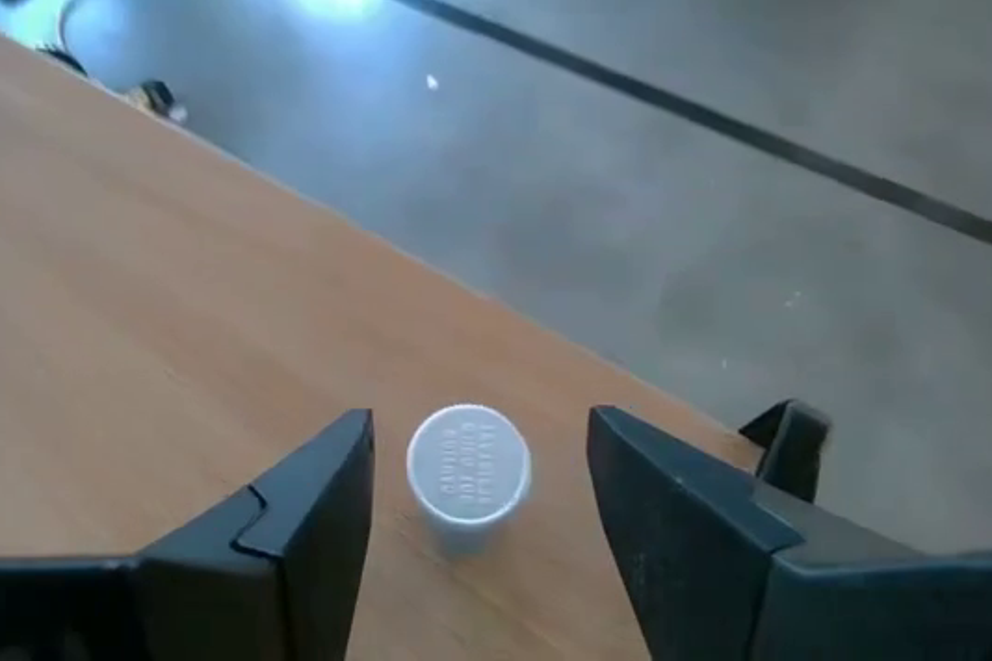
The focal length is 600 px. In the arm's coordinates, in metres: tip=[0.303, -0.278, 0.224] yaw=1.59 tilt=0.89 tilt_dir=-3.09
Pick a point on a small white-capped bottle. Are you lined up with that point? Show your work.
Small white-capped bottle: pixel (469, 465)
Where the gripper would land if it went straight down: (486, 469)
Error right in the picture ~ -0.004 m
Error up in the picture ~ 0.000 m
Picture right, in the arm's axes = (cos(yaw), sin(yaw)) = (cos(1.59), sin(1.59)) = (-0.019, 1.000)
Picture up, in the arm's axes = (-sin(yaw), cos(yaw)) = (-1.000, -0.019)
Move = error right * picture right + error up * picture up = -0.004 * (-0.019, 1.000) + 0.000 * (-1.000, -0.019) = (0.000, -0.004) m
New position = tip + move = (0.303, -0.278) + (0.000, -0.004) = (0.303, -0.282) m
Distance to move = sqrt(0.000**2 + (-0.004)**2) = 0.004 m
Lined up (within 0.02 m)? 0.004 < 0.02, so yes
